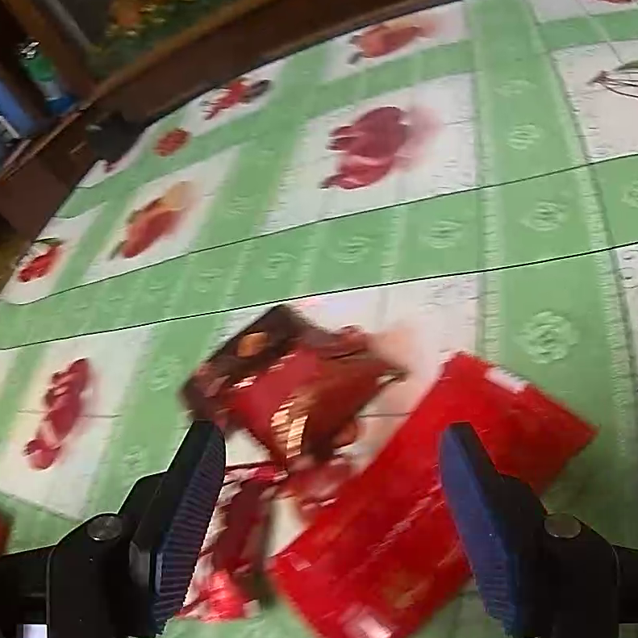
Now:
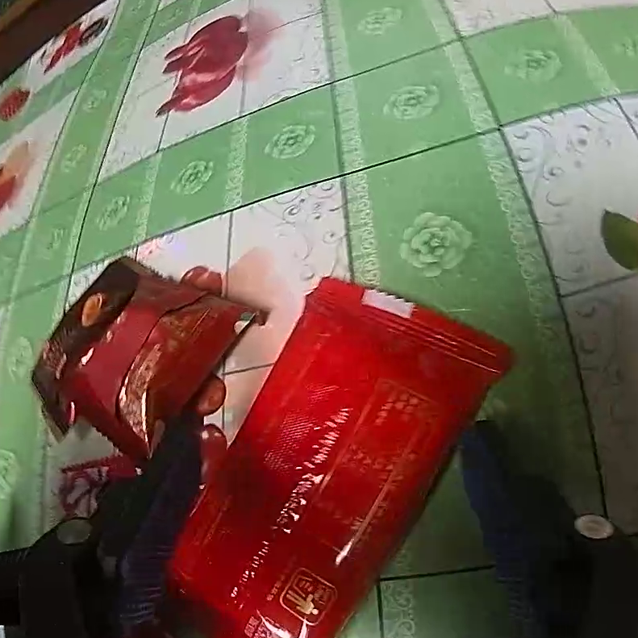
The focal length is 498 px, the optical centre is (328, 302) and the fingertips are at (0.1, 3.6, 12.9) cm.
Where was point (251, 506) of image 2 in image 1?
[369, 522]
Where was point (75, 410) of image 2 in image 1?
[227, 422]
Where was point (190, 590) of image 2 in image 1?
[300, 583]
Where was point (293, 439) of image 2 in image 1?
[413, 473]
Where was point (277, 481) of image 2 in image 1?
[395, 504]
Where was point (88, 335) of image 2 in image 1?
[246, 364]
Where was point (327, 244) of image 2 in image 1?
[464, 326]
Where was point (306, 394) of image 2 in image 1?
[430, 439]
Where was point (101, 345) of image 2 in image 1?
[264, 374]
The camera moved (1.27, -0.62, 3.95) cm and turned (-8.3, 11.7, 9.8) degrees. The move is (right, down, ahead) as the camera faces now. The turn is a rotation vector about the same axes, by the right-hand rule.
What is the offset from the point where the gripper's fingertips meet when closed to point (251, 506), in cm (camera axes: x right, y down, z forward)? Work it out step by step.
In image 1: (369, 522)
Lens distortion: noticeable, but triangulation still works here
Without the rotation = (369, 522) rotated by (8.3, -11.7, -9.8) degrees = (297, 439)
Parallax in y = 439 - 506 = -67 px
Pixels from centre = 439 - 302 = 137 px
Depth = (focal length * move down - pixels from centre * move ahead) / parallax = (498 * (-0.62) - 137 * 3.95) / (-67) = (-308.76 - 541.15) / (-67) = -849.91 / (-67) = 12.7 cm
Right of the camera ≈ -2.1 cm
Down from the camera ≈ 5.6 cm
From the fingertips = (right, down, depth) - fingertips = (-2.1, 5.6, 12.7) - (0.1, 3.6, 12.9) = (-2.2, 2.0, -0.2) cm
Between the fingers? no
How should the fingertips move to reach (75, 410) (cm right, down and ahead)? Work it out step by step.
In image 1: (227, 422)
Lens distortion: too large to triangulate
Depth ≈ 16.7 cm
Right of the camera ≈ -9.5 cm
Down from the camera ≈ 4.1 cm
From the fingertips = (right, down, depth) - fingertips = (-9.5, 4.1, 16.7) - (0.1, 3.6, 12.9) = (-9.6, 0.5, 3.8) cm
Between the fingers? no
